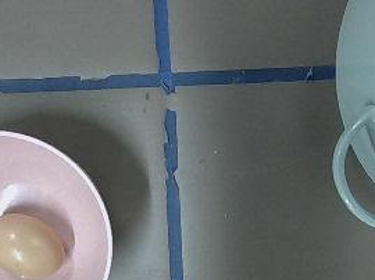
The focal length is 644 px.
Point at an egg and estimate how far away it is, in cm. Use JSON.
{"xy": [24, 246], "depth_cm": 44.8}
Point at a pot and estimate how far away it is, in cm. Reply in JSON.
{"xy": [368, 25], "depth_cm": 37.6}
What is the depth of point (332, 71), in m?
0.468
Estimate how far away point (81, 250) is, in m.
0.471
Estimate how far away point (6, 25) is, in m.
0.464
